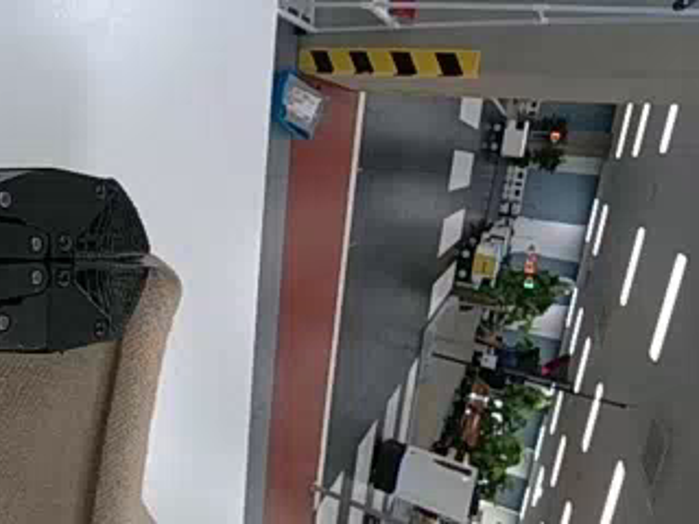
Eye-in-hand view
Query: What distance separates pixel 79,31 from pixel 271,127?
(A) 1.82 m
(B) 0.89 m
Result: A
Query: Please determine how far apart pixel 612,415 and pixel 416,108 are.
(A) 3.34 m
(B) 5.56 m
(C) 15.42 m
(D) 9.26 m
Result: B
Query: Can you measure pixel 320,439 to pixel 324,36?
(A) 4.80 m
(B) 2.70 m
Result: B
